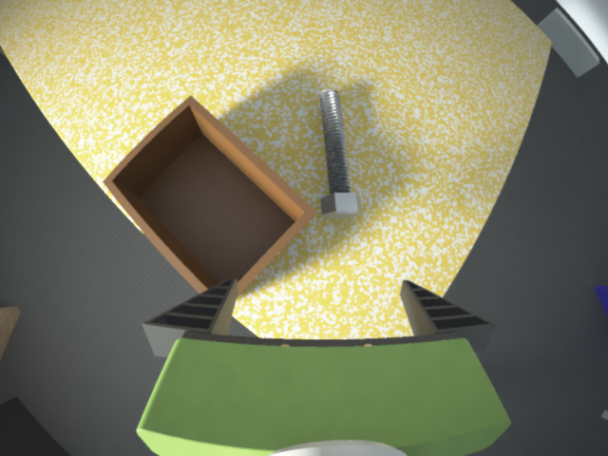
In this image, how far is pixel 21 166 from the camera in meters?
0.99

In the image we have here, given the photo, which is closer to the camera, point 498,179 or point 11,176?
point 498,179

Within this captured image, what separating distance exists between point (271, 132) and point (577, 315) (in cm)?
219.8

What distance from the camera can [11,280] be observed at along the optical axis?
91.5 centimetres

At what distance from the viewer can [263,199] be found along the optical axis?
0.26 m

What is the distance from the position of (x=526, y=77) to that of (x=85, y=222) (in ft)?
4.88

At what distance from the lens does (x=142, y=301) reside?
3.314 ft

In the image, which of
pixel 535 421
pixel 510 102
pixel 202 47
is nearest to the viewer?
pixel 202 47

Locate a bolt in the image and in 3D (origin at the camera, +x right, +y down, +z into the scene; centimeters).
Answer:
(336, 161), at (2.8, -5.8, 24.7)

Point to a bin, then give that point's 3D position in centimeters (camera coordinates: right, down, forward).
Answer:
(207, 199), at (-8.5, -2.5, 24.9)

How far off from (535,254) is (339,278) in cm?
160.7

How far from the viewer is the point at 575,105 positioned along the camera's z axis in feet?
5.04

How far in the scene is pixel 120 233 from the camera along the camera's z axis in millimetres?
1031

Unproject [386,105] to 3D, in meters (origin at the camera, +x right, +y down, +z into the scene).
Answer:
(0.088, -0.131, 0.287)

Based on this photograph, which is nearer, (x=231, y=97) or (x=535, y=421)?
(x=231, y=97)

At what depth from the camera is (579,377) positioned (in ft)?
4.03

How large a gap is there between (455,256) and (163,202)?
0.953 feet

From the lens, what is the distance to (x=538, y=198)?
131.5 cm

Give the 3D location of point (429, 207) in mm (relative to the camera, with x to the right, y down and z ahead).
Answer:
(128, -21, 278)
